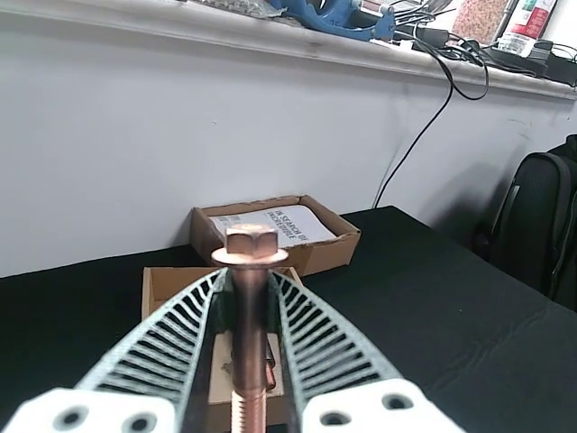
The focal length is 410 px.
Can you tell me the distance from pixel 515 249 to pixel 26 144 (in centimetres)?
88.3

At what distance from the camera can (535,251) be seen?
829 millimetres

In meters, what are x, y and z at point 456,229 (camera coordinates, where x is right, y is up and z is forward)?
(0.449, -0.050, 1.048)

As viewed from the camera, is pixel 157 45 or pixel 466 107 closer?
pixel 157 45

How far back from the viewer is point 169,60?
0.387 m

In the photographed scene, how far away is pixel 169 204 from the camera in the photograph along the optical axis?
472 millimetres

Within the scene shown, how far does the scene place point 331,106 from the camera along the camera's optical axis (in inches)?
21.72

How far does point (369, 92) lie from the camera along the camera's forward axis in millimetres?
584

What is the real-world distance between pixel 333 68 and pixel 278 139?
0.113 m

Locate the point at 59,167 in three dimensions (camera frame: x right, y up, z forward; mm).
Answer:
(-202, 39, 378)

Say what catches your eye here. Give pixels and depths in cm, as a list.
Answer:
- white wall (109,135): 39.1 cm

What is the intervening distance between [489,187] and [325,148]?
2.166ft

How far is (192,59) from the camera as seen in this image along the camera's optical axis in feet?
1.310

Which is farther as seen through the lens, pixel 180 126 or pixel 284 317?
pixel 180 126

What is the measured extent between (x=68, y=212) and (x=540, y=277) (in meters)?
0.852

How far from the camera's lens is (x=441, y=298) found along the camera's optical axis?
22.33 inches

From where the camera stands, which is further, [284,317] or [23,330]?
[23,330]

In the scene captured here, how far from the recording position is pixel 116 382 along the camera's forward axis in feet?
0.258
